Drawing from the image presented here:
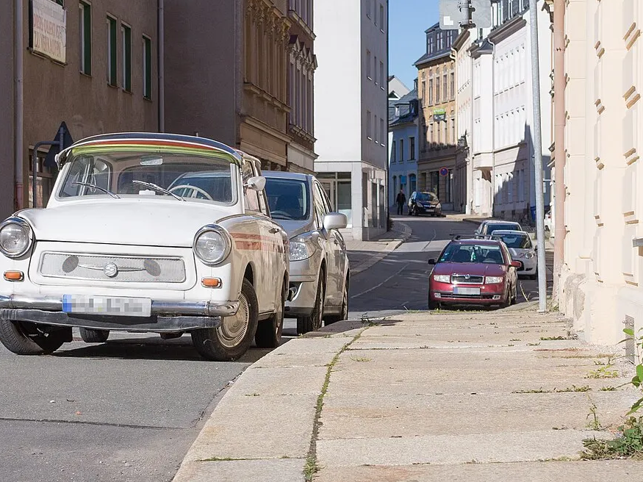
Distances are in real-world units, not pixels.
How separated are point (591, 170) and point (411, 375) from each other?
19.4 ft

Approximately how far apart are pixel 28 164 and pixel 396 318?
10.6 meters

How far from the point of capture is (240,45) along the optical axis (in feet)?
146

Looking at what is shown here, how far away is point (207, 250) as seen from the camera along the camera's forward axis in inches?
483

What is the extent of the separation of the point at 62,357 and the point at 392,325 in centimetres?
638

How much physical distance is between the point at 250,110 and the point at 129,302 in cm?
3476

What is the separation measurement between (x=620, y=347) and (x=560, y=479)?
21.1ft

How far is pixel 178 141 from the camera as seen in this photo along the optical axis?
46.3 ft

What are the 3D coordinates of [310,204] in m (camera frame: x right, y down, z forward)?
(-0.13, -0.42, 18.58)

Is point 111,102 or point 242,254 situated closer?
point 242,254

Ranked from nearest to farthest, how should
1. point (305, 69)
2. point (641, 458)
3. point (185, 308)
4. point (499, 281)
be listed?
point (641, 458)
point (185, 308)
point (499, 281)
point (305, 69)

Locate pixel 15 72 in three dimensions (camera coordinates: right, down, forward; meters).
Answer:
(-5.36, -2.94, 28.26)

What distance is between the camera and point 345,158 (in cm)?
7592

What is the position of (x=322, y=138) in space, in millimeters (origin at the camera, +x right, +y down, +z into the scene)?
(41, -4873, 76505)

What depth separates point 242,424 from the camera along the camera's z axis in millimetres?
7930

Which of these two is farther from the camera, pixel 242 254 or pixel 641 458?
pixel 242 254

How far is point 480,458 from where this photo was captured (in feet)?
21.8

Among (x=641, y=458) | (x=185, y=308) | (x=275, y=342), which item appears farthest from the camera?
(x=275, y=342)

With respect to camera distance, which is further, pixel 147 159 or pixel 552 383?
pixel 147 159

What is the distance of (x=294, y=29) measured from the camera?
57805mm

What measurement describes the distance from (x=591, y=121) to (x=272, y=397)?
7407 millimetres

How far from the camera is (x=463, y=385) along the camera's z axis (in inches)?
380

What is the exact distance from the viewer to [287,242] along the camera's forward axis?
15.8 meters
